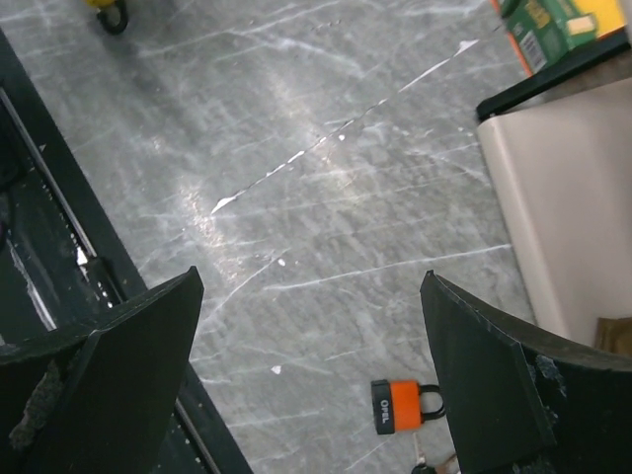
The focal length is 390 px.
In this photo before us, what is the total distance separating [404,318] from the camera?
0.38 metres

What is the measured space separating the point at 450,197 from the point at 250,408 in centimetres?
29.0

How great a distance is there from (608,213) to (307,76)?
32.1 centimetres

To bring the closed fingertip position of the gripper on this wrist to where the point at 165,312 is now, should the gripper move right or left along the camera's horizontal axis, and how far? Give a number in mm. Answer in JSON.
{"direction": "left", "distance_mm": 42}

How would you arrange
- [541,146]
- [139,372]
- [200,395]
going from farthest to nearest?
1. [200,395]
2. [541,146]
3. [139,372]

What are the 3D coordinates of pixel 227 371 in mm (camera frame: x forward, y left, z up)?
(389, 96, -137)

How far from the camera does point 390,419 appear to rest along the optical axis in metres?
0.35

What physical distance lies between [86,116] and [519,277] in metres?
0.49

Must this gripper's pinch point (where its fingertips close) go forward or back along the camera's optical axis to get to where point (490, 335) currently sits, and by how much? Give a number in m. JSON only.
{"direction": "back", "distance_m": 0.062}

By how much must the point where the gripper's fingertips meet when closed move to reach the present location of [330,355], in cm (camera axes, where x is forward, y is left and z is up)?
(23.4, -1.2, -10.0)

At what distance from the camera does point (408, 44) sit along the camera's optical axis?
0.41 meters

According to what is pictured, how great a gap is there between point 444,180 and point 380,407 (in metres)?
0.23

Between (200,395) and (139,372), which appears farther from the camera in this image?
(200,395)

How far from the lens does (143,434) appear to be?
10.4 centimetres

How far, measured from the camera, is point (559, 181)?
0.36 meters

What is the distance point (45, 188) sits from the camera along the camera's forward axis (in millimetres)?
421

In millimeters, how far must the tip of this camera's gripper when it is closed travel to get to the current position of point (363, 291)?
245

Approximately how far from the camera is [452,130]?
395 mm

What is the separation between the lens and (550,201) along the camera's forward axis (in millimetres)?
357

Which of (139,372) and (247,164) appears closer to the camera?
(139,372)

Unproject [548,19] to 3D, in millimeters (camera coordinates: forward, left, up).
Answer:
(339, -199, 190)

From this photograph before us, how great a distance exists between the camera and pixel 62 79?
17.02 inches

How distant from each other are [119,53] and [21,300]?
0.945ft

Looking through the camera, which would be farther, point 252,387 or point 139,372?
point 252,387

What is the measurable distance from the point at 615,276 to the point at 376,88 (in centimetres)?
28.8

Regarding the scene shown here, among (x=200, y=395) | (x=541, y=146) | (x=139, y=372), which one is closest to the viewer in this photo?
(x=139, y=372)

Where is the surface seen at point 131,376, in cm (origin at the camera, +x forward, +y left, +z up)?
(9.8, 4.8, -3.6)
